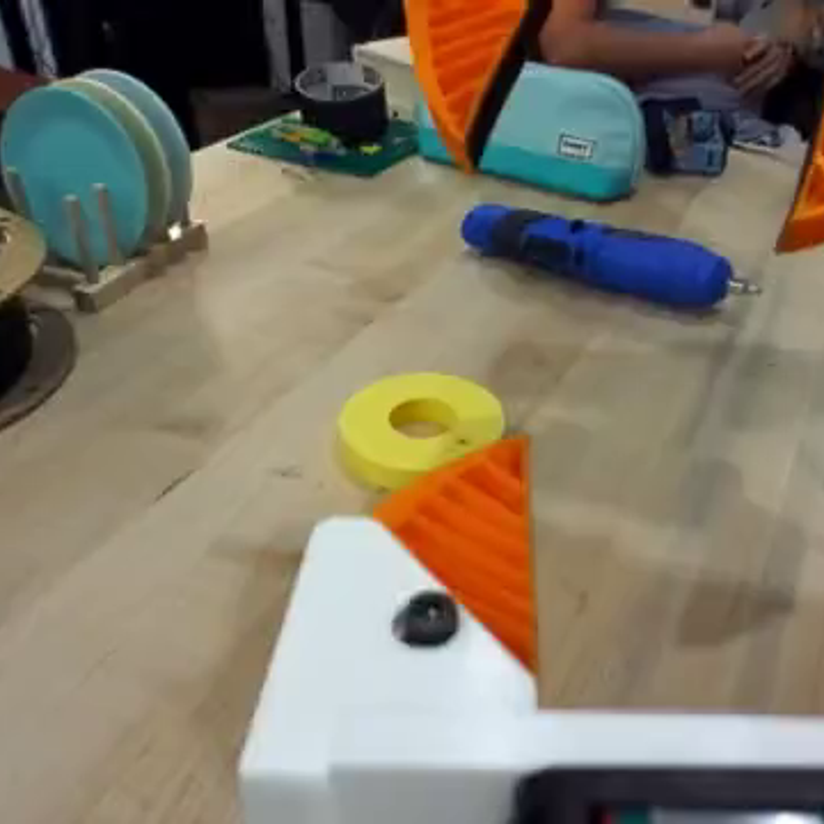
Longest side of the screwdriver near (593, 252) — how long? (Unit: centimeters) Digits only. 22.7
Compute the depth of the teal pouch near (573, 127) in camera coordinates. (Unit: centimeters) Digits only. 75.0
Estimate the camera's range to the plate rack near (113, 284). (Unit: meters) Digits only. 0.561
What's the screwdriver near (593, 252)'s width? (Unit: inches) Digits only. 1.9
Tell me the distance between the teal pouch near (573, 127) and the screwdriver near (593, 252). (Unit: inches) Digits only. 8.1
